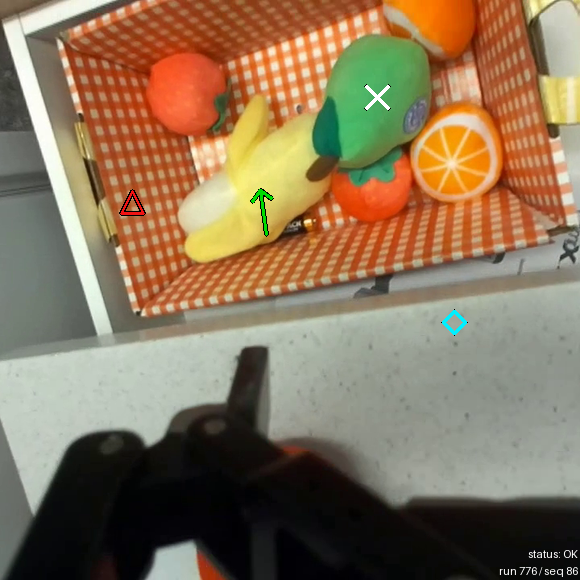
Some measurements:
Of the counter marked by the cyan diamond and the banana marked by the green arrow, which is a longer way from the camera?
The banana
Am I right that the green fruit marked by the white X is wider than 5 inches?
Nope
